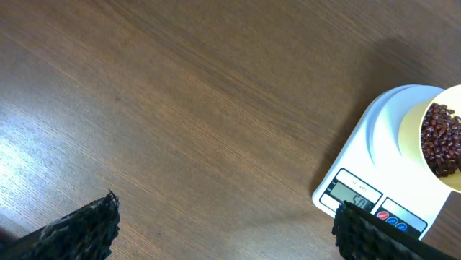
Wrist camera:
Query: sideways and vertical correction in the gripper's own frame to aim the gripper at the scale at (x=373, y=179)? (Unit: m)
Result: Right by 0.189 m and down by 0.121 m
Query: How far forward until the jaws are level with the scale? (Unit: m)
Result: 0.177 m
